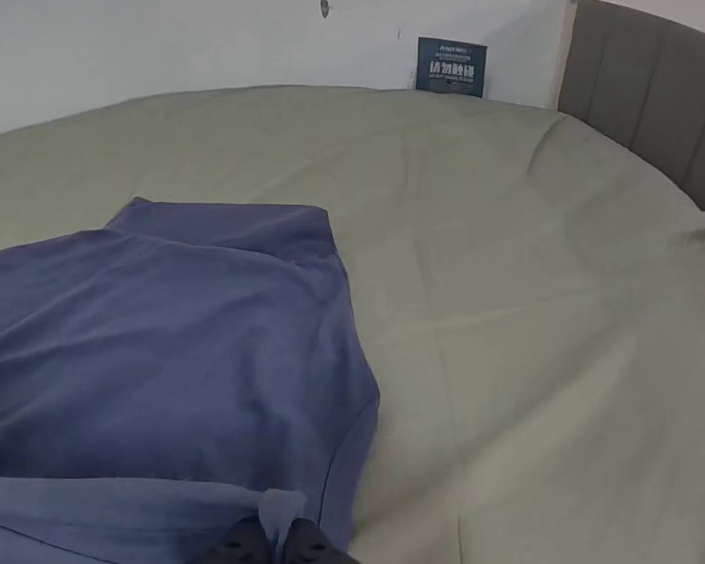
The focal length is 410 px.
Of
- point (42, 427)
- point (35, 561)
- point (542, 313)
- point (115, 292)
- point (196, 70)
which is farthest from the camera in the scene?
point (196, 70)

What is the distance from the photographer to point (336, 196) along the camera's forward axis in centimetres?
43.8

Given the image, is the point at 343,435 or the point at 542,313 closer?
the point at 343,435

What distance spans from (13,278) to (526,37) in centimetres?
115.6

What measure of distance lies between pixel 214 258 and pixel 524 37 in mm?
1011

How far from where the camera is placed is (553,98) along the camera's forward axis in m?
0.960

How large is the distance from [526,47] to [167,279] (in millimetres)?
1050

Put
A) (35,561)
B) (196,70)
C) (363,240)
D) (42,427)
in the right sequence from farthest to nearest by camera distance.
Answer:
(196,70) > (363,240) > (42,427) > (35,561)

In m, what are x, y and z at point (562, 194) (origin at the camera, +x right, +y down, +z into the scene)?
(0.267, -0.116, 0.480)

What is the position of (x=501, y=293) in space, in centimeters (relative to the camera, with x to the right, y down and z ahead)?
(12.6, 0.7, 33.6)

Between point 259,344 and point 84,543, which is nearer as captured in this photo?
point 84,543

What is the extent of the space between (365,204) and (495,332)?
19.5 cm

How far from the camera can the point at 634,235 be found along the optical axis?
0.420 m

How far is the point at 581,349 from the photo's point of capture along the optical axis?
295 mm

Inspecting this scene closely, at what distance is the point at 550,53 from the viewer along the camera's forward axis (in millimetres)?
918

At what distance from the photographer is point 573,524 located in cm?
19.6

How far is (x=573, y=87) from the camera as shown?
82.0 cm

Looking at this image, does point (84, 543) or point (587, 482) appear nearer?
point (84, 543)

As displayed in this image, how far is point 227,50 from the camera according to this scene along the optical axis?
33.73 inches

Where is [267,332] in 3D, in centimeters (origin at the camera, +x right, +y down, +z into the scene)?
(-5.8, 3.4, 27.4)

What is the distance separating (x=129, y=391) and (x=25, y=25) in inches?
42.90

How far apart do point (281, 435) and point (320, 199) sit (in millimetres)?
276

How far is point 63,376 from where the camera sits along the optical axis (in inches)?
9.04
